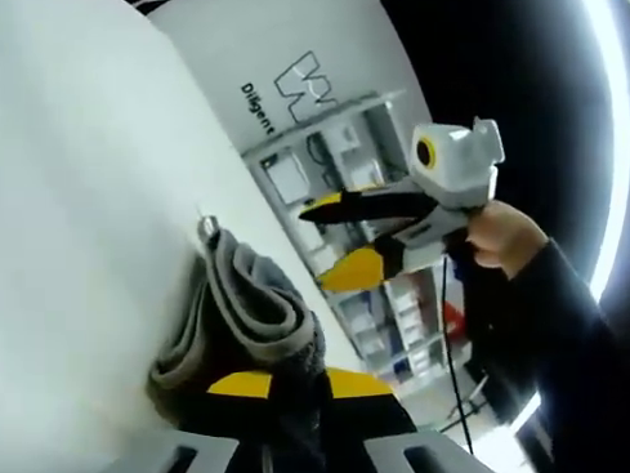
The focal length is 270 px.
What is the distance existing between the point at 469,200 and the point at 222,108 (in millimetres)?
2466

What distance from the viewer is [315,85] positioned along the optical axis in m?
2.285

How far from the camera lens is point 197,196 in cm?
29.9

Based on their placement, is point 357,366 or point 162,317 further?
point 357,366

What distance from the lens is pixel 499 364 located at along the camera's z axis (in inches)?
147.91

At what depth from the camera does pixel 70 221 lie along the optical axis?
0.311ft

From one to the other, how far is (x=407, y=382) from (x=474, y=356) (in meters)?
1.726

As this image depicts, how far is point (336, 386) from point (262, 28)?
2.671 meters

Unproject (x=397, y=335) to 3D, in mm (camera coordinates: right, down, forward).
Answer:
(1304, 1526, 3944)

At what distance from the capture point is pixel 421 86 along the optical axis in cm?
247.4

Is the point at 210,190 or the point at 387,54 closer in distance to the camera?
the point at 210,190

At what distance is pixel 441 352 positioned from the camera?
3861 mm

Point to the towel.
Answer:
[254,326]

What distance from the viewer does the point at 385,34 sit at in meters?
2.140

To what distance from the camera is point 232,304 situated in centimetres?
14.1

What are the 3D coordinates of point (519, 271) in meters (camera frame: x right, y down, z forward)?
(0.198, 0.030, 0.208)

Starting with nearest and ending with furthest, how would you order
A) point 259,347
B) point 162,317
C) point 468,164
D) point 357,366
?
point 259,347 → point 162,317 → point 468,164 → point 357,366

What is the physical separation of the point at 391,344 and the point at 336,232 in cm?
229.3
